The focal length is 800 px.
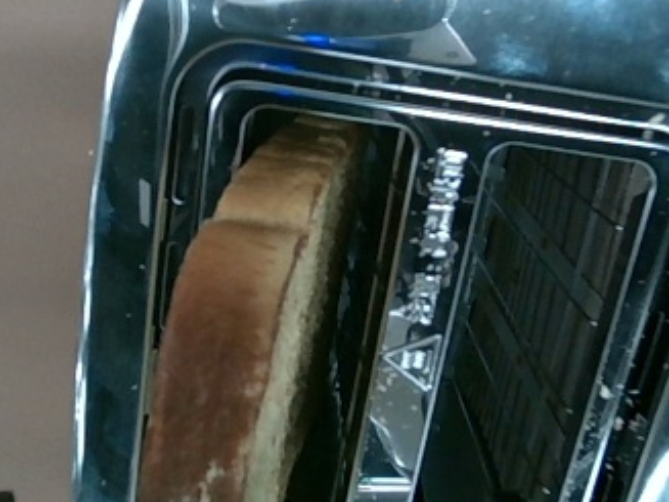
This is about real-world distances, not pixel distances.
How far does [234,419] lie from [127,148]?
0.211 ft

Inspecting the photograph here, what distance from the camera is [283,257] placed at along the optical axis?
140 mm

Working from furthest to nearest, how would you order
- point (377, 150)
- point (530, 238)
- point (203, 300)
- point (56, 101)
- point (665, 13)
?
1. point (56, 101)
2. point (530, 238)
3. point (377, 150)
4. point (665, 13)
5. point (203, 300)

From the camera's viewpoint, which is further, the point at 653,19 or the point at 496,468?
the point at 496,468

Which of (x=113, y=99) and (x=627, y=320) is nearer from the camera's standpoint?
(x=113, y=99)

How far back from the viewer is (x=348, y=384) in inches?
7.67

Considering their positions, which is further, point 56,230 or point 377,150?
point 56,230

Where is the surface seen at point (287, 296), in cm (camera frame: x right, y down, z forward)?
(-0.8, 0.8, 14.0)

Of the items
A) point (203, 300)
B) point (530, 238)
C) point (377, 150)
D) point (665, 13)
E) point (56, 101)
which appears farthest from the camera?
point (56, 101)

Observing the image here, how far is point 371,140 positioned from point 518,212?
8.1 cm

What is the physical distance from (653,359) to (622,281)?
0.021 m

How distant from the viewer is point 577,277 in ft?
0.667

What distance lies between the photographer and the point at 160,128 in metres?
0.161

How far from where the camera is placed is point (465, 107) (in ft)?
0.533

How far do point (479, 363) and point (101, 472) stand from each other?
5.27 inches

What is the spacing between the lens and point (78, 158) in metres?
0.351

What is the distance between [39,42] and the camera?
332mm

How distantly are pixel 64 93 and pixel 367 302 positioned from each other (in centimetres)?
21.5

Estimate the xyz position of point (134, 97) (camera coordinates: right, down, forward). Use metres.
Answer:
(-0.041, -0.031, 0.159)

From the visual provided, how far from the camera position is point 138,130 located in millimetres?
161

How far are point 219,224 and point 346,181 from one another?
4.7cm

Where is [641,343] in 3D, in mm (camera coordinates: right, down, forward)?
(70, 21, 185)

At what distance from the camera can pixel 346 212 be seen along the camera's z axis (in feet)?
0.610
